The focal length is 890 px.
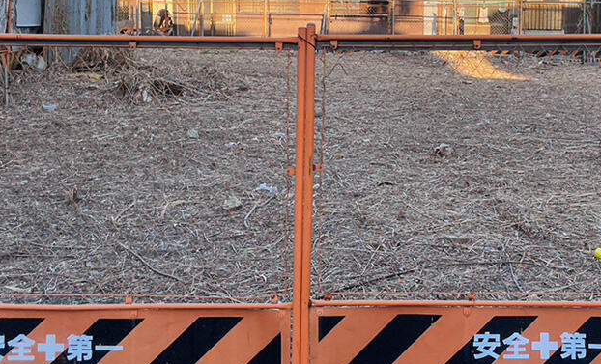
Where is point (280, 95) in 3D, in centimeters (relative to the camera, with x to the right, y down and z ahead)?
(-28, -125, 1286)

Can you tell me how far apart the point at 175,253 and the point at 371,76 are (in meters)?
10.3

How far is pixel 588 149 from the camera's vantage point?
8.44 metres

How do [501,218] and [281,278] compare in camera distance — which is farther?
[501,218]

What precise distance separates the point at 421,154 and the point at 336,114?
2.48m

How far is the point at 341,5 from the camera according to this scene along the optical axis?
2789 centimetres

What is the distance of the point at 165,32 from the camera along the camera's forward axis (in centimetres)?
2602

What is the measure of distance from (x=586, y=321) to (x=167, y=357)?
55.6 inches

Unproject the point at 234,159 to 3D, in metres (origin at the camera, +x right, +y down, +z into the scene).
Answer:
(-0.59, -0.21, 8.24)

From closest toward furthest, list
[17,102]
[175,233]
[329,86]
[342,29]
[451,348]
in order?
[451,348] → [175,233] → [17,102] → [329,86] → [342,29]

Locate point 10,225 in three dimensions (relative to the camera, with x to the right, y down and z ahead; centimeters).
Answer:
(-191, 28, 623)

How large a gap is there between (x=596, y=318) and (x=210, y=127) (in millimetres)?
7335

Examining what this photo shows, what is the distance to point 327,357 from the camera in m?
3.03

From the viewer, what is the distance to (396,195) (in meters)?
6.87

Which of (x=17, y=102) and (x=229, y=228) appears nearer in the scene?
(x=229, y=228)

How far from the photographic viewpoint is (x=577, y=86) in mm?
13489

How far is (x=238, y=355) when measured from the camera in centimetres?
308

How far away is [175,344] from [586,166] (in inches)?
218

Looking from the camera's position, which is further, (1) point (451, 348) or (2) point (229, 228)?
(2) point (229, 228)

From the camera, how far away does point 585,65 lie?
1716cm

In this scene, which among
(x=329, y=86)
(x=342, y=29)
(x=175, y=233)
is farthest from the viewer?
(x=342, y=29)

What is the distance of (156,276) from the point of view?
5176mm

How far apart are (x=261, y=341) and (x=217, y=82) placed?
1033 cm
